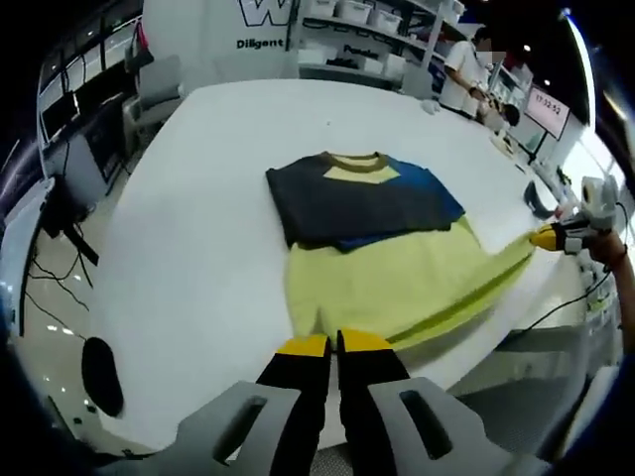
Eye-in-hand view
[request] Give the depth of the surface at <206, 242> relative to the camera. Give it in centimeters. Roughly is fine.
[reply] 22 cm.
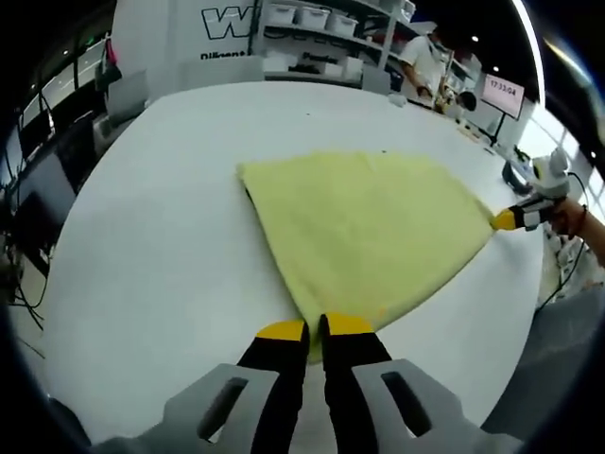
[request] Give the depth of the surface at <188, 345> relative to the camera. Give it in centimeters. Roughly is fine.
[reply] 10 cm.
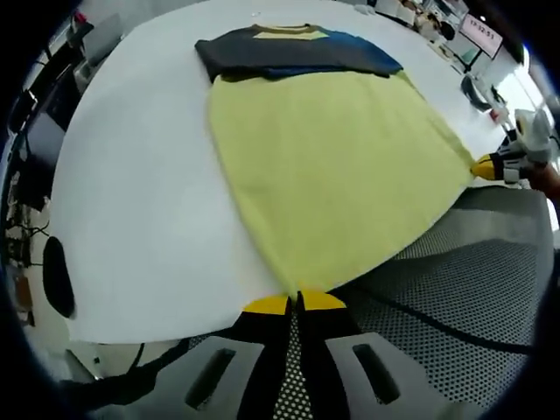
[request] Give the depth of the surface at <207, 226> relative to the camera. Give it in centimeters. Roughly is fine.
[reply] 13 cm.
